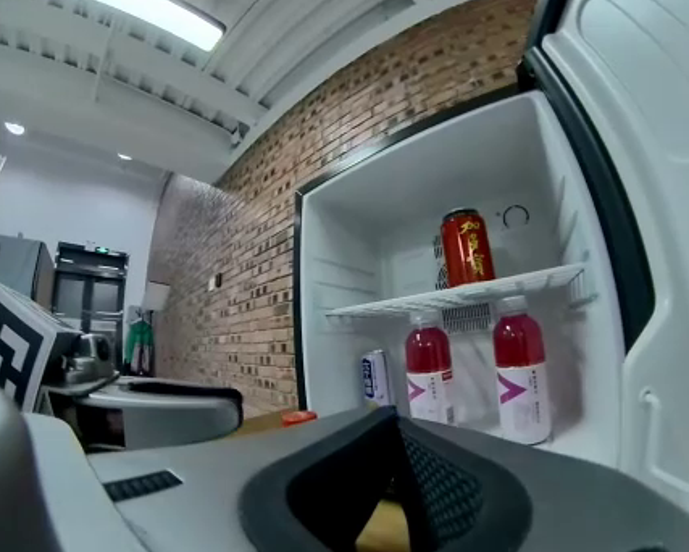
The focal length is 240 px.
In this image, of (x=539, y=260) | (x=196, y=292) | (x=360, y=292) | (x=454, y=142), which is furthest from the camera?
(x=196, y=292)

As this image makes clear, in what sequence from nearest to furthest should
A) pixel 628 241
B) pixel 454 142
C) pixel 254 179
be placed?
pixel 628 241
pixel 454 142
pixel 254 179

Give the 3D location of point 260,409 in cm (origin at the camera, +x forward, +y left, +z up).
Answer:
(121.2, 47.4, -69.2)

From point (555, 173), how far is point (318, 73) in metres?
1.62

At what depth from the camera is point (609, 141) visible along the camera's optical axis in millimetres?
88

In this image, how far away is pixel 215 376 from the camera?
1.67 metres

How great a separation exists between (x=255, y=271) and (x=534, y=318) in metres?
1.32

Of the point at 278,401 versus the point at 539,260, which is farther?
the point at 278,401

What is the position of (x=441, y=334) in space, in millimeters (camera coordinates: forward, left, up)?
(306, -130, -81)

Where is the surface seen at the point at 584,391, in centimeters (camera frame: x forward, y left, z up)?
(19.5, -30.0, -14.9)

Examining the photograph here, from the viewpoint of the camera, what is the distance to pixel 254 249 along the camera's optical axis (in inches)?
55.55

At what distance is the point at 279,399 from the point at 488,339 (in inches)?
40.75

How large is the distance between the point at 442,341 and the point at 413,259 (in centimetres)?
22.3

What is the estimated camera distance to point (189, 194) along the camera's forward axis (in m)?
2.80

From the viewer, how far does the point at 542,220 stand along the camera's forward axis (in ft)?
1.03

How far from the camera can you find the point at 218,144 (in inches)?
75.96

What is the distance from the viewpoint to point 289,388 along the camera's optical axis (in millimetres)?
1045

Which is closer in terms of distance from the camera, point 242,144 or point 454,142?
point 454,142

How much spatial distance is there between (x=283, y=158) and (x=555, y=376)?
1528mm

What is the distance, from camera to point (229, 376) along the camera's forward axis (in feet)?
4.90

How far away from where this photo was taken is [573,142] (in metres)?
0.15

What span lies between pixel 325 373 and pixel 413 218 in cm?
33.8

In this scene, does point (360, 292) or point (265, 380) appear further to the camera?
point (265, 380)
